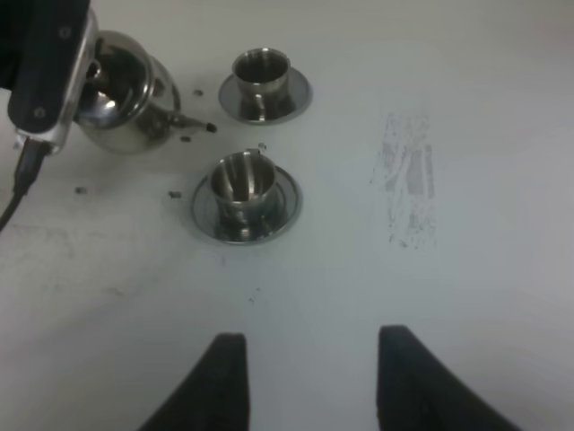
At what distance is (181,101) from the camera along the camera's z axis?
577 millimetres

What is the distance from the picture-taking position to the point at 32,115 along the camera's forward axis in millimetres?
286

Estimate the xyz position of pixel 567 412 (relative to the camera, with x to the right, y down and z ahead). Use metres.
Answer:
(0.049, 0.034, 0.095)

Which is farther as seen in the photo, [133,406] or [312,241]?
[312,241]

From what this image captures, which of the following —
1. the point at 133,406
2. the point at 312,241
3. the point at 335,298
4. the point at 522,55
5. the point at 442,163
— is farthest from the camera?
the point at 522,55

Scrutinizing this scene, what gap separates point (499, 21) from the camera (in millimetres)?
631

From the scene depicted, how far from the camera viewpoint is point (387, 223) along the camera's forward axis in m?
0.457

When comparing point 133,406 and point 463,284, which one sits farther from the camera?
point 463,284

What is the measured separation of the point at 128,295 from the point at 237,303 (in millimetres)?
88

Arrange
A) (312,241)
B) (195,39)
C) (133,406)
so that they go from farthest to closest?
(195,39) > (312,241) > (133,406)

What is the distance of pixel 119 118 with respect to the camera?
34.8cm

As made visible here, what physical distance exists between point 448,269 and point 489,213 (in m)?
0.069

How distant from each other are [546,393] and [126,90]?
30.6 cm

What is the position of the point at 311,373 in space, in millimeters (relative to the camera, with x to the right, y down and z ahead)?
(19, 107, 376)

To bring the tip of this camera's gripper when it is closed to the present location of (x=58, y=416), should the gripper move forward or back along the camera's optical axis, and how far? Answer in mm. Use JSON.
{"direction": "back", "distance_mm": 28}

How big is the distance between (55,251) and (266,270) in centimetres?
18.3

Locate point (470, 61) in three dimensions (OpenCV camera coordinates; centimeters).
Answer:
(20.0, -16.9, 58.7)

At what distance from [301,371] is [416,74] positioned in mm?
353

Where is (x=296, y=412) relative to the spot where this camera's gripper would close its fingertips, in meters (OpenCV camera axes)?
(0.003, 0.098, 0.240)

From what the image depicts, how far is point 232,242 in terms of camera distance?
44.6 centimetres

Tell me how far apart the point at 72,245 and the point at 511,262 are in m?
0.361

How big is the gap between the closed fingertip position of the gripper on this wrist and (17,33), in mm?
249

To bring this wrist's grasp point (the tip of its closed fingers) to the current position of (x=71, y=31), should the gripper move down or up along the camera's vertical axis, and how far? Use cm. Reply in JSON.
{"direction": "up", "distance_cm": 12.6}

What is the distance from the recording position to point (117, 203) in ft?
1.616

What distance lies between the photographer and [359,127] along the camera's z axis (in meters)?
0.535

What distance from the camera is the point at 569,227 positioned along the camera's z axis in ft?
1.443

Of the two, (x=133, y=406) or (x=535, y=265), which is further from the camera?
(x=535, y=265)
